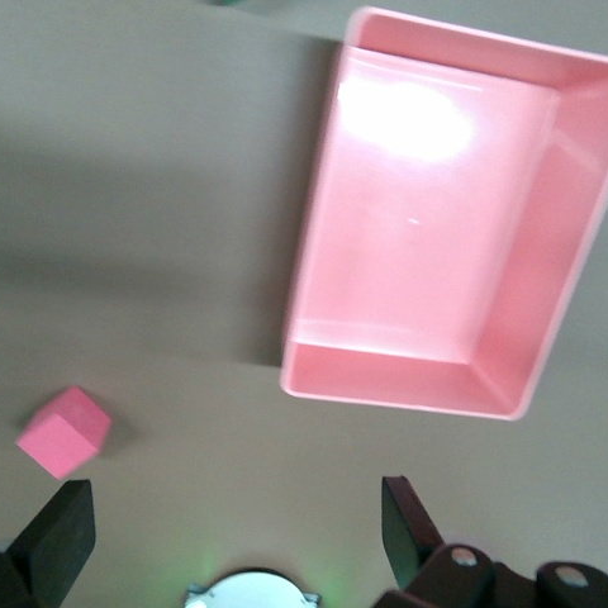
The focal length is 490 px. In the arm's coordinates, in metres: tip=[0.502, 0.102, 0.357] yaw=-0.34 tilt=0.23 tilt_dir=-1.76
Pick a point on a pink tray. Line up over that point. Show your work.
Pink tray: pixel (474, 146)
Going straight down, the gripper lands at: (243, 245)
Error right in the image ≈ 0.230 m
Error up in the image ≈ 0.097 m
Image right, in the arm's axes = (cos(yaw), sin(yaw)) = (cos(-0.34), sin(-0.34)) = (0.943, -0.333)
Image up, in the arm's axes = (-sin(yaw), cos(yaw)) = (0.333, 0.943)
Move = error right × image right + error up × image up = 0.230 × (0.943, -0.333) + 0.097 × (0.333, 0.943) = (0.249, 0.015) m
New position = tip + move = (0.502, 0.102) + (0.249, 0.015) = (0.751, 0.117) m
Length of the move = √(0.249² + 0.015²) = 0.249 m
Already lined up (within 0.02 m)? 0.249 ≥ 0.02, so no
